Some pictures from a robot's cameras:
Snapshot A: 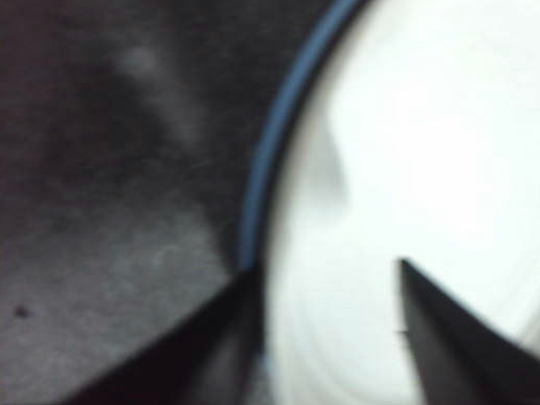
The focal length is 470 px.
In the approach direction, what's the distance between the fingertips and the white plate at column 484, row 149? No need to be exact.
6 cm
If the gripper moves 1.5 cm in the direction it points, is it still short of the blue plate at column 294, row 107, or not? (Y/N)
Y
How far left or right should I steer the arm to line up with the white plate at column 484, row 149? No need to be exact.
5 cm to the right
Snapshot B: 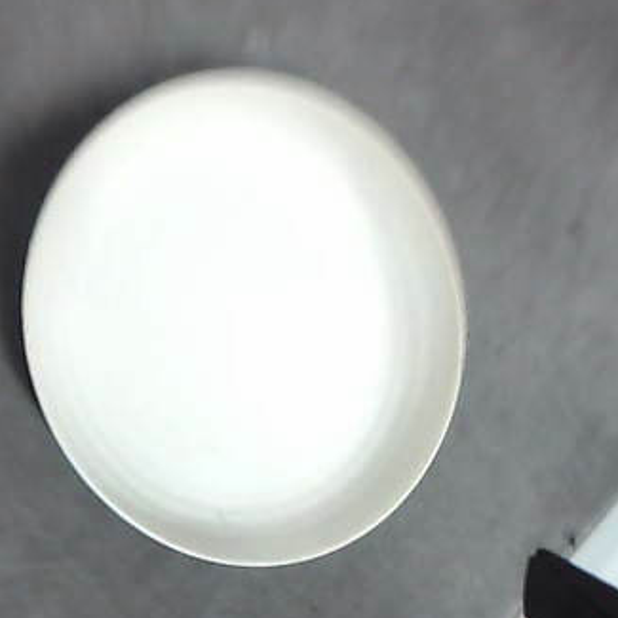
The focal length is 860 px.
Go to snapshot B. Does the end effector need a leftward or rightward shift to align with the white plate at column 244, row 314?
Right
